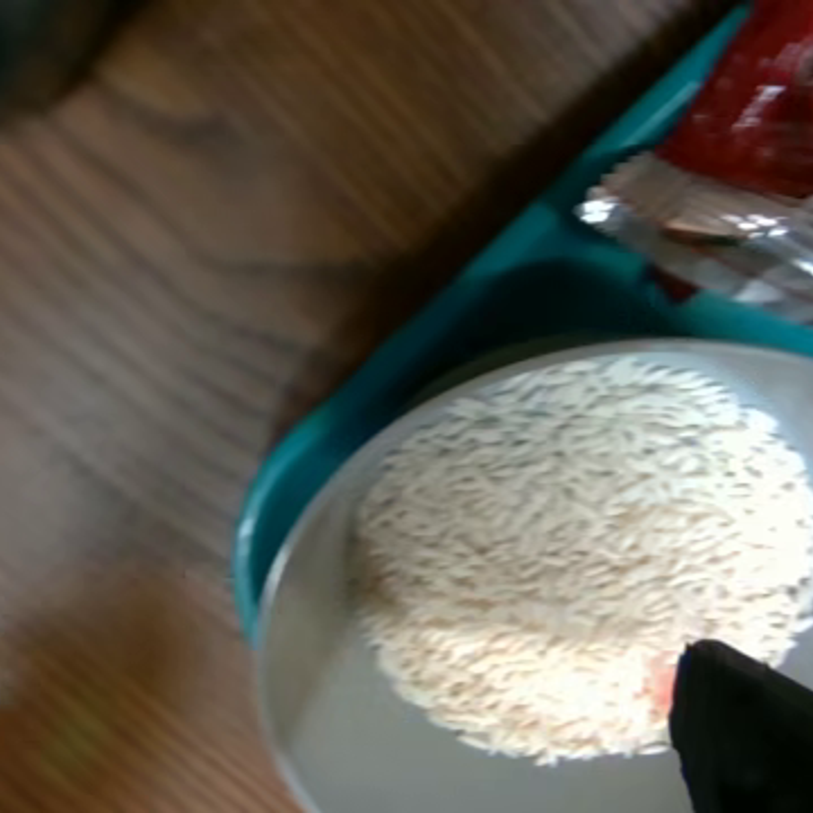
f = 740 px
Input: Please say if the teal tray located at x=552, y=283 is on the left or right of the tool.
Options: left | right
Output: right
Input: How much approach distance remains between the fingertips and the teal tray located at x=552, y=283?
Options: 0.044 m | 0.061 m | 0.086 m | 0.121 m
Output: 0.061 m
